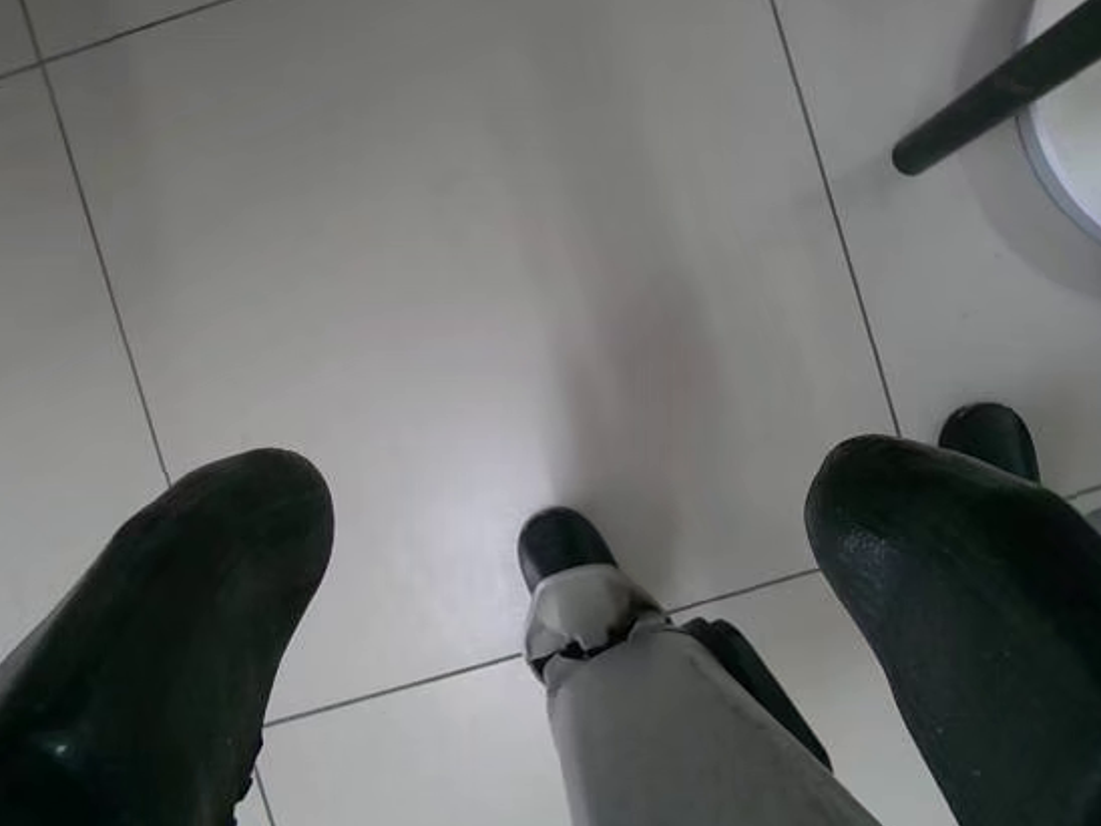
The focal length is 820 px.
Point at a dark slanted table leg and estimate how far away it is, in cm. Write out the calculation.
Pixel: (1011, 73)
Edge pixels: (1011, 57), (1041, 97)
Size in the image = sqrt((1041 - 1011)**2 + (97 - 57)**2) = 50 px
Physical size ~ 2.8 cm
Depth = focal length * physical size / size in the image = 820 * 2.8 / 50 = 45.9 cm
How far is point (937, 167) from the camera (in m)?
0.631
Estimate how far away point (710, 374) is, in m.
0.634
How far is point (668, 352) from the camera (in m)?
0.635
